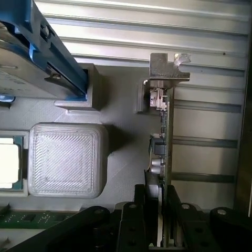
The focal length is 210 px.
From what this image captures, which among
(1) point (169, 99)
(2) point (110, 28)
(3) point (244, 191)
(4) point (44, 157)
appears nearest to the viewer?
(4) point (44, 157)

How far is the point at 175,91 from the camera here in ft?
0.733

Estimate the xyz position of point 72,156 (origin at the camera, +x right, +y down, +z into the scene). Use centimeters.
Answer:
(-2.0, 1.1, 7.8)

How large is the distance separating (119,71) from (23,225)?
18.0 centimetres

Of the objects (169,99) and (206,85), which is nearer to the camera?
(169,99)

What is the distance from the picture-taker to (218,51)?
0.222m

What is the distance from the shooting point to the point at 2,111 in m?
0.222

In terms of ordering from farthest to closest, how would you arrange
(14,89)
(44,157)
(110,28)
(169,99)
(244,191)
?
(110,28)
(244,191)
(14,89)
(169,99)
(44,157)

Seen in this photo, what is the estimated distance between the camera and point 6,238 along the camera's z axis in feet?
0.711

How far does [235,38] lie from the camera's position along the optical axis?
221 mm

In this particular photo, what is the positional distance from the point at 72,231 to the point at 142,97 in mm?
121

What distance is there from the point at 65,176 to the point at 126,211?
0.130 feet

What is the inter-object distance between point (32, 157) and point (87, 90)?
11.0 cm

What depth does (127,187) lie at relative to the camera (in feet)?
0.717

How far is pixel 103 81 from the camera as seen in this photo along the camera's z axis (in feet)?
0.722

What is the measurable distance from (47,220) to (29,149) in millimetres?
157

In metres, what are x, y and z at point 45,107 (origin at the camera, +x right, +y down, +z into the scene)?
(-0.084, -0.020, 0.221)

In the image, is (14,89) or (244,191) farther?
(244,191)

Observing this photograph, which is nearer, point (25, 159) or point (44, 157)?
point (44, 157)

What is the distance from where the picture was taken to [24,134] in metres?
0.212

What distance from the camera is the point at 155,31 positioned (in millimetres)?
224

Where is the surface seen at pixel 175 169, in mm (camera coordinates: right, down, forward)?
(54, 47, 223)

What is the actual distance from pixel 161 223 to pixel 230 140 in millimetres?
141
